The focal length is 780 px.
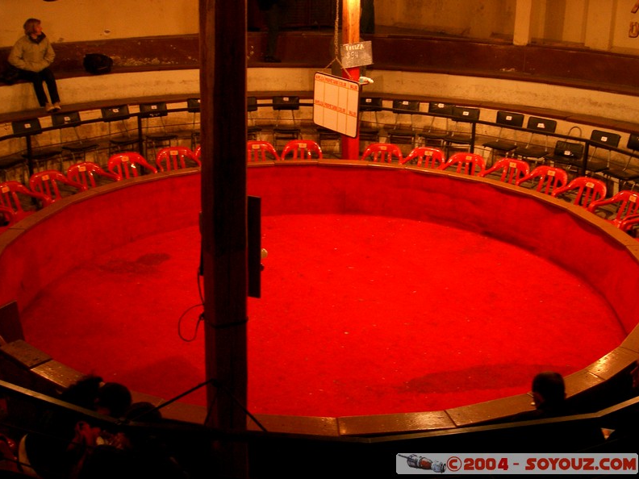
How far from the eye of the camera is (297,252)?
28.9ft

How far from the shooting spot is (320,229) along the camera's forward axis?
9539 millimetres

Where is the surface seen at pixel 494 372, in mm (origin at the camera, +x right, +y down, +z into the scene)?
(1450, 1108, 6475)

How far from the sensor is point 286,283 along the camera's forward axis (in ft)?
26.3

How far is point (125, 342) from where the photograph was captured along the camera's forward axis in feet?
22.5

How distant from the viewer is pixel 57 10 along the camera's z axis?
13778 millimetres

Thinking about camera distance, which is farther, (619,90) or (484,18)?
(484,18)

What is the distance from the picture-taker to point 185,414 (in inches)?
184

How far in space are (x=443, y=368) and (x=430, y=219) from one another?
3.54 m

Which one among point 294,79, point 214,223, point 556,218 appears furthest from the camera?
point 294,79

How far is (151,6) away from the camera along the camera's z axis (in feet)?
48.7

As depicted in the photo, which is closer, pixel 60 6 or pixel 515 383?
pixel 515 383

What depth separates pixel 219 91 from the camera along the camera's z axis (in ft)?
12.8

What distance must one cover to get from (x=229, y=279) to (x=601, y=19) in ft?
38.5

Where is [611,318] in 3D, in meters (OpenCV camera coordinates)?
(2.78, 0.75, 7.42)

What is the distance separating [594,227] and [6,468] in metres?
6.09

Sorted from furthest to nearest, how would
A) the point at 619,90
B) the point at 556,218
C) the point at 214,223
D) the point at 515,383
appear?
the point at 619,90 > the point at 556,218 > the point at 515,383 > the point at 214,223

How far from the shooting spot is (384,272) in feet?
27.3

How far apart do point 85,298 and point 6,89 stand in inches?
239

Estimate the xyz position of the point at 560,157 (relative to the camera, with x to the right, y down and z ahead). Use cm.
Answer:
(360, -122, 1165)

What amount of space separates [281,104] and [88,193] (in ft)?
19.2

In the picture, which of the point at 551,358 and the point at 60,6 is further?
the point at 60,6

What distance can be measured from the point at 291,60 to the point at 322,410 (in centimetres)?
1048
